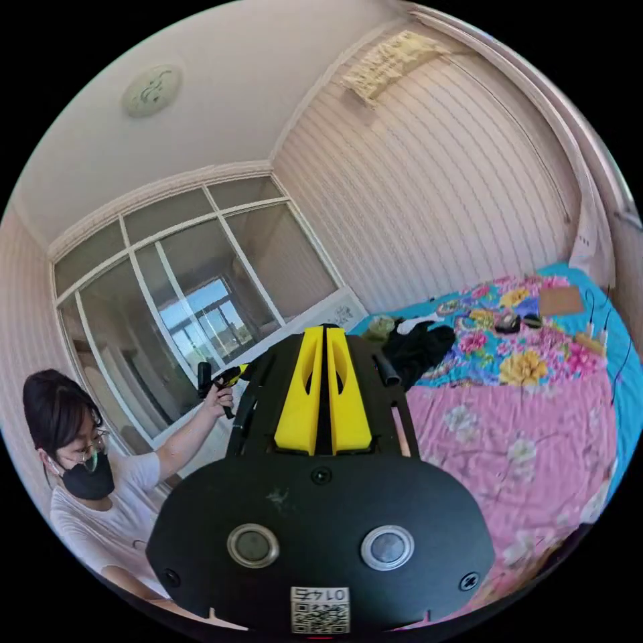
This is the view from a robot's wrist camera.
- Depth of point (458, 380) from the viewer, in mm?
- 742 mm
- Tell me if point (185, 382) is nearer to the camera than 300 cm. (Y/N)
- Y
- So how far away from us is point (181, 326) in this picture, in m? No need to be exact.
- 1.45 m
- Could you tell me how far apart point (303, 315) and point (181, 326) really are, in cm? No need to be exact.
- 124 cm
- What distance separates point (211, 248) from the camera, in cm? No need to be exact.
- 171 cm
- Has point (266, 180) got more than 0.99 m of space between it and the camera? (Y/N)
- Y
